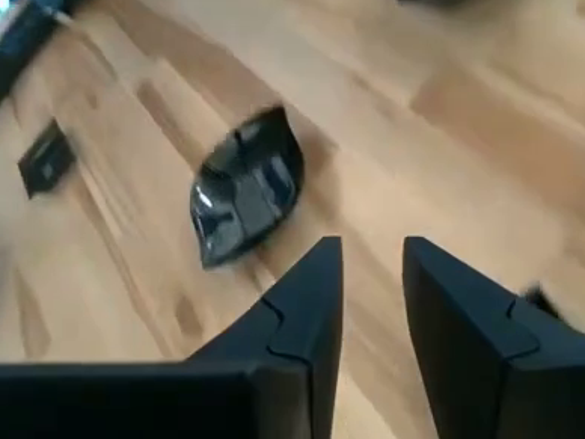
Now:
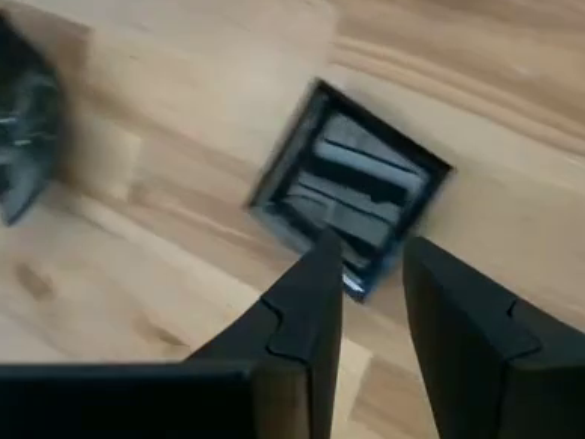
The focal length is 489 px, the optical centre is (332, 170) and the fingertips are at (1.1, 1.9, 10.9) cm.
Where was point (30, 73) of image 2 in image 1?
[276, 154]
